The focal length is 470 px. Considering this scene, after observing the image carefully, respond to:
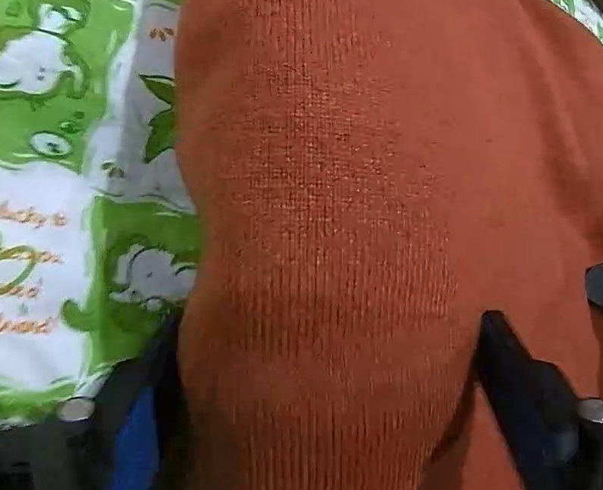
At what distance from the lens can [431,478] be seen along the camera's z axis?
0.096m

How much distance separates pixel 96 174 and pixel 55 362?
0.041 m

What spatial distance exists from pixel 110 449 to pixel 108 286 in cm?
3.8

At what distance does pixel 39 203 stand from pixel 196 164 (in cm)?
3.5

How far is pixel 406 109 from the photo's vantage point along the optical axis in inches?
3.70

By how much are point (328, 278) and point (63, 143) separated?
63 millimetres

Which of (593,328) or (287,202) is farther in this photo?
(593,328)

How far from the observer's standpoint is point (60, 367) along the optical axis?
88mm

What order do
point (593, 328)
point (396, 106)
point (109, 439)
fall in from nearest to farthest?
point (109, 439) < point (396, 106) < point (593, 328)

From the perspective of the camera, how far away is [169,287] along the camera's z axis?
0.105 metres

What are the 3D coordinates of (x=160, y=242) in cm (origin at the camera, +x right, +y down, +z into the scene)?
(-3.2, 0.0, 10.4)

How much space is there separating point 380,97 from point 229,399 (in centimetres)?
6.5

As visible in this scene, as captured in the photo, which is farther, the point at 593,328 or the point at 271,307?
the point at 593,328

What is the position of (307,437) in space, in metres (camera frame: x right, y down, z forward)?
(0.001, 0.035, 0.080)

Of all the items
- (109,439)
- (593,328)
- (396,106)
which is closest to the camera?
(109,439)

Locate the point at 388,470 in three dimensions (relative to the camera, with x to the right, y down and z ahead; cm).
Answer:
(1.7, 4.7, 8.8)

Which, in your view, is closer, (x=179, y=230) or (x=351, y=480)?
(x=351, y=480)

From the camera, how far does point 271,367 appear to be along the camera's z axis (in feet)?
0.263

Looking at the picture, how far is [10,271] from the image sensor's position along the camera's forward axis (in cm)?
8.3

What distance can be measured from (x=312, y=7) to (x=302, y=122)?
25 millimetres

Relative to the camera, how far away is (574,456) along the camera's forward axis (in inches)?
2.60

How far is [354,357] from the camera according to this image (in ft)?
0.274

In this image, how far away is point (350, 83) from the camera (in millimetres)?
87
